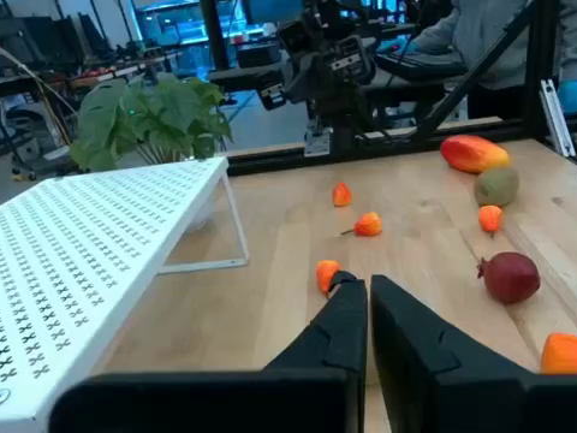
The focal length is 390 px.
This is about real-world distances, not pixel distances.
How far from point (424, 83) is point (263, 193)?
63.9 cm

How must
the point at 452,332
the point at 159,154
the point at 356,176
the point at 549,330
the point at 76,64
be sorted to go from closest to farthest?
the point at 452,332
the point at 549,330
the point at 159,154
the point at 356,176
the point at 76,64

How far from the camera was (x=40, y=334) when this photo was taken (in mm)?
212

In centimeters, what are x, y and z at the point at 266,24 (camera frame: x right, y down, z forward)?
(-6.1, -55.2, 113.3)

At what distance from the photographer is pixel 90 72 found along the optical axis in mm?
4620

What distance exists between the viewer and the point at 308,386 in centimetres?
3.5

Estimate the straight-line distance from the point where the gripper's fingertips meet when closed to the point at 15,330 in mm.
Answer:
205

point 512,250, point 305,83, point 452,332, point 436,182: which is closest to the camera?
point 452,332

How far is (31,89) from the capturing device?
165.24 inches

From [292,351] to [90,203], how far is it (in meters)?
0.375

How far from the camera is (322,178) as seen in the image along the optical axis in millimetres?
707

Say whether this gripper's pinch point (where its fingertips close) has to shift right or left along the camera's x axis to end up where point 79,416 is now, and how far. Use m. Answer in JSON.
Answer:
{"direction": "left", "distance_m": 0.041}

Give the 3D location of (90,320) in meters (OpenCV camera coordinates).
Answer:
(-0.104, 0.055, 0.216)

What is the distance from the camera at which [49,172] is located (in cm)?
414.8

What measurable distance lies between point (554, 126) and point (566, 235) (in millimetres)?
310

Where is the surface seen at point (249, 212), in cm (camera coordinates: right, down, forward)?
(-6.1, -0.7, 63.5)

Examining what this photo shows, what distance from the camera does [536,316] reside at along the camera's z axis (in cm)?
32.6

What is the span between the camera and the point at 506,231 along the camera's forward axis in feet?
1.477

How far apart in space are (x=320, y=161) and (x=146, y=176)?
0.405 metres

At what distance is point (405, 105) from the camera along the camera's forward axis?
1.137 metres

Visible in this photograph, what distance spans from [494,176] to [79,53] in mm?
5220

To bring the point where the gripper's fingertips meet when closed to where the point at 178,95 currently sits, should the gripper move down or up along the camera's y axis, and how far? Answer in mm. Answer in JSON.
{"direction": "up", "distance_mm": 170}

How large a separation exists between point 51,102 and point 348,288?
5042 mm

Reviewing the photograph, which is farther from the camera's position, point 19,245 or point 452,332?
point 19,245

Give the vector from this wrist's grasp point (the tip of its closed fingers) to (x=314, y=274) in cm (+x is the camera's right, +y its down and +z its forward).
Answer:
(1.0, 4.8, 34.4)

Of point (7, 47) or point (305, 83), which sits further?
point (7, 47)

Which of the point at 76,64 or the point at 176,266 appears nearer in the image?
the point at 176,266
